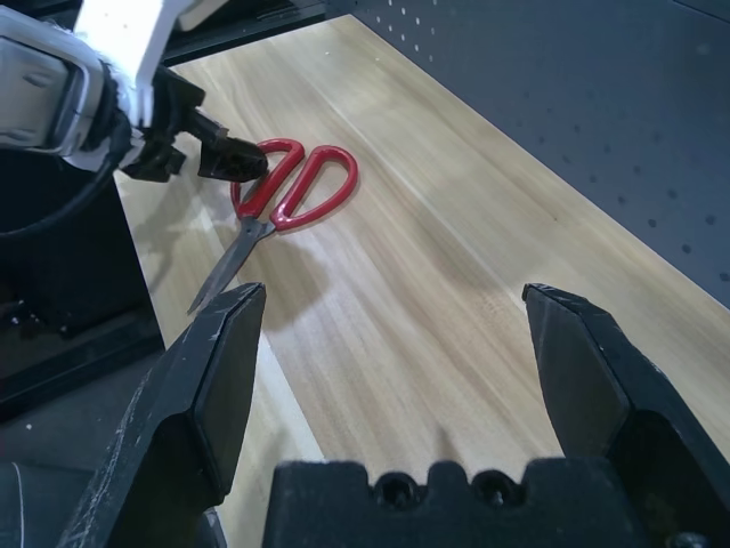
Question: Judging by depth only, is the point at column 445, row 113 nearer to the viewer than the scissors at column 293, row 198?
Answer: no

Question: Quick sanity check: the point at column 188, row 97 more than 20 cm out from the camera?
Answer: yes

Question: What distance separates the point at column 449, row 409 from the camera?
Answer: 22.2 cm

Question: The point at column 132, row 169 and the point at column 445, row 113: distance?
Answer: 24.5 cm

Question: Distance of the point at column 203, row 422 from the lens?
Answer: 8.2 cm

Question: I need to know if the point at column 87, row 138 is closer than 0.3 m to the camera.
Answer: yes

